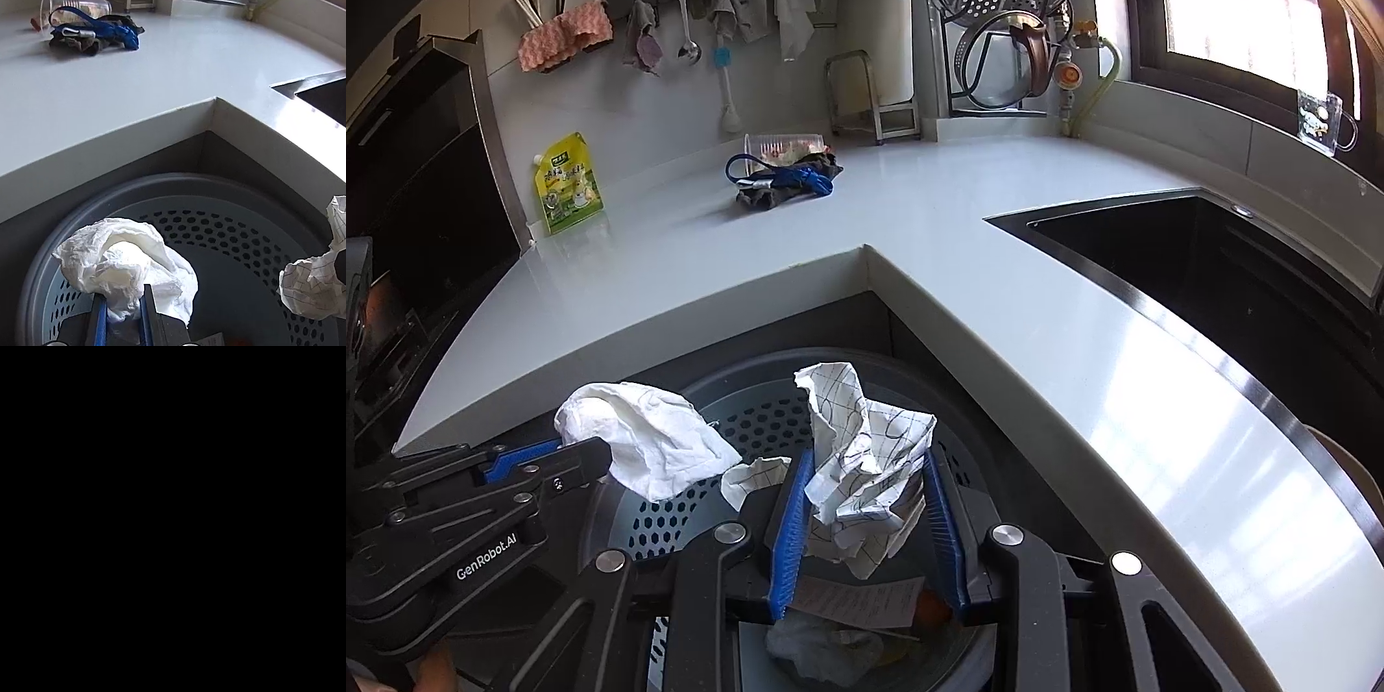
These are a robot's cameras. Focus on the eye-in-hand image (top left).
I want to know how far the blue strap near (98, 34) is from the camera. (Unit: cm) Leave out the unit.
31.8
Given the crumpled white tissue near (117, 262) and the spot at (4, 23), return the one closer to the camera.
crumpled white tissue near (117, 262)
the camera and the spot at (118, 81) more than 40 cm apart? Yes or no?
no
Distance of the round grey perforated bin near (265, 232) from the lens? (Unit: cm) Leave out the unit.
28.8
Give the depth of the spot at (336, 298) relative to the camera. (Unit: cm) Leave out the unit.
13.5
